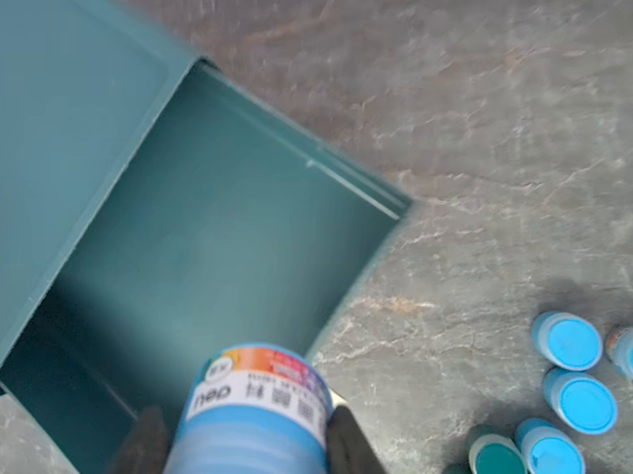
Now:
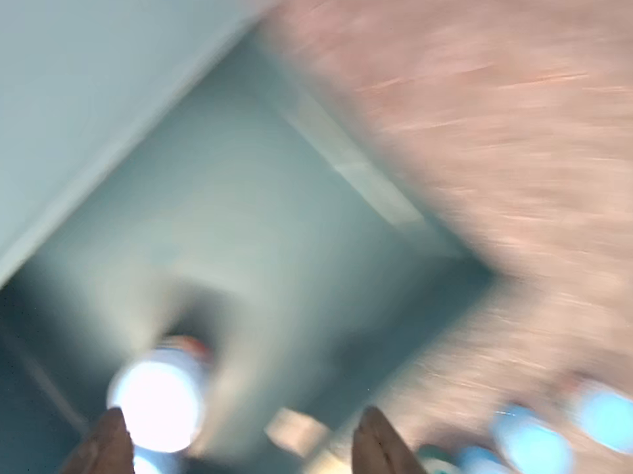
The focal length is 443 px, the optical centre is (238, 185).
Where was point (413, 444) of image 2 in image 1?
[464, 426]
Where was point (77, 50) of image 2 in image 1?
[89, 123]
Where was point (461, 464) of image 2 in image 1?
[515, 436]
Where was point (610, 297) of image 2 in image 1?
[626, 243]
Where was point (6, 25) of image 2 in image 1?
[43, 119]
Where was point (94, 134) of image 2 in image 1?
[107, 176]
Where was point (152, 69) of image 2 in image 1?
[138, 123]
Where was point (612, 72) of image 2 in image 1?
[570, 40]
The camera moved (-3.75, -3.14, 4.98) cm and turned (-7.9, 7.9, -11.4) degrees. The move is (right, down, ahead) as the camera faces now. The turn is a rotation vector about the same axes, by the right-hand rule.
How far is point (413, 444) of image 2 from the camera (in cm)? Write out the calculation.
Match in image 1: (464, 426)
Lens distortion: small, but non-square pixels can throw off triangulation
Depth by eye ~ 33.3 cm
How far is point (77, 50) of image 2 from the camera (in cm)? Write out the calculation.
Match in image 1: (89, 123)
Lens distortion: small, but non-square pixels can throw off triangulation
Depth by eye ~ 15.1 cm
